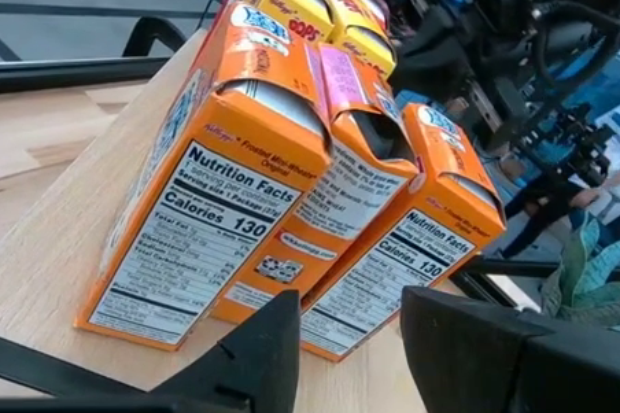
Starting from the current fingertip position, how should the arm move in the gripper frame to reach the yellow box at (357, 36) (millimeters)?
14mm right / 72mm up / 141mm forward
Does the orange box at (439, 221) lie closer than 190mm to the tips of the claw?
yes
